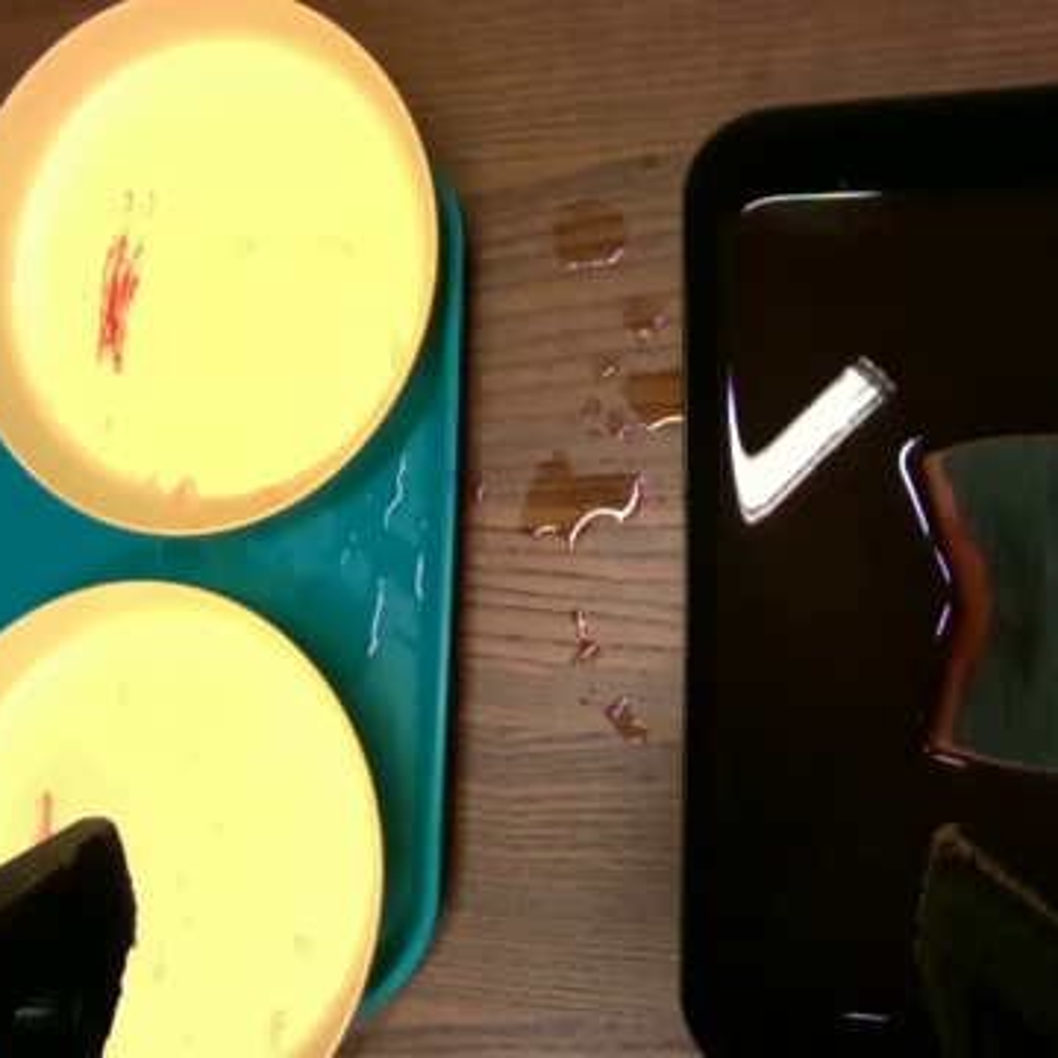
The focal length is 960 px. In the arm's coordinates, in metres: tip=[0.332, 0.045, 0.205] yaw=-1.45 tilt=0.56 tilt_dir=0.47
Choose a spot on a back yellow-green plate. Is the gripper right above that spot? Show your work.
Back yellow-green plate: at (139, 709)
Where the gripper would land: (663, 694)
Offset right in the picture ≈ -0.182 m
Offset up in the picture ≈ -0.010 m
Picture right, in the arm's axes = (cos(yaw), sin(yaw)) = (cos(-1.45), sin(-1.45)) = (0.121, -0.993)
Picture up, in the arm's axes = (-sin(yaw), cos(yaw)) = (0.993, 0.121)
Move = offset right × picture right + offset up × picture up = -0.182 × (0.121, -0.993) + (-0.010) × (0.993, 0.121) = (-0.032, 0.180) m
Goal = tip + move = (0.332, 0.045) + (-0.032, 0.180) = (0.300, 0.225) m
Length of the move = √((-0.032)² + 0.180²) = 0.183 m
Lined up (within 0.02 m)? 0.183 ≥ 0.02, so no
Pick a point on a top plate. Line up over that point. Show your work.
Top plate: at (198, 233)
Where the gripper would land: (663, 694)
Offset right in the picture ≈ -0.165 m
Offset up in the picture ≈ 0.160 m
Picture right, in the arm's axes = (cos(yaw), sin(yaw)) = (cos(-1.45), sin(-1.45)) = (0.121, -0.993)
Picture up, in the arm's axes = (-sin(yaw), cos(yaw)) = (0.993, 0.121)
Move = offset right × picture right + offset up × picture up = -0.165 × (0.121, -0.993) + 0.160 × (0.993, 0.121) = (0.139, 0.183) m
Goal = tip + move = (0.332, 0.045) + (0.139, 0.183) = (0.471, 0.228) m
Length of the move = √(0.139² + 0.183²) = 0.230 m
Already lined up (within 0.02 m)? 0.230 ≥ 0.02, so no
